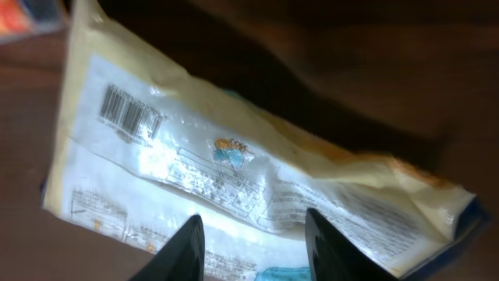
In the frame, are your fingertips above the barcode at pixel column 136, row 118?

nope

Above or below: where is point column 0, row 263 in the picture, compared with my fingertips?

below

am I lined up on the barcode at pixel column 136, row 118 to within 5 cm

nope

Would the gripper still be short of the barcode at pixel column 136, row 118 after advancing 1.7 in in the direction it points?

yep

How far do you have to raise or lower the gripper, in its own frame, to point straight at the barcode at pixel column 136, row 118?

up: 2.5 cm

